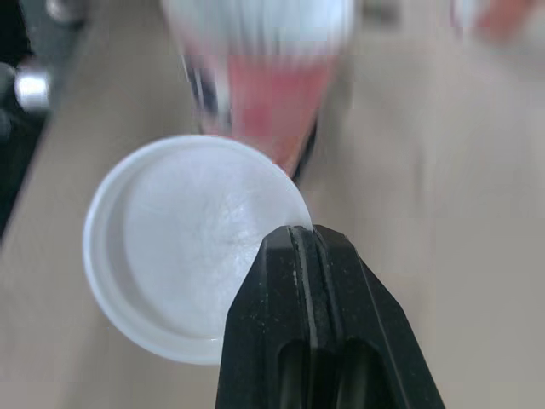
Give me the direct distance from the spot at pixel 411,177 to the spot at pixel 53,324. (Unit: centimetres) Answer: 24.1
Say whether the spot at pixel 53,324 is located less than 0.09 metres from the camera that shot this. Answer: no
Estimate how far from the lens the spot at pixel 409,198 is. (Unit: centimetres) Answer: 23.1
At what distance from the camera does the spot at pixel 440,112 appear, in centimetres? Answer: 26.4
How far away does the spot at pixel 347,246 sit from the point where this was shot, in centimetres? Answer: 7.5
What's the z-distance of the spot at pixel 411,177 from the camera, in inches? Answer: 9.3
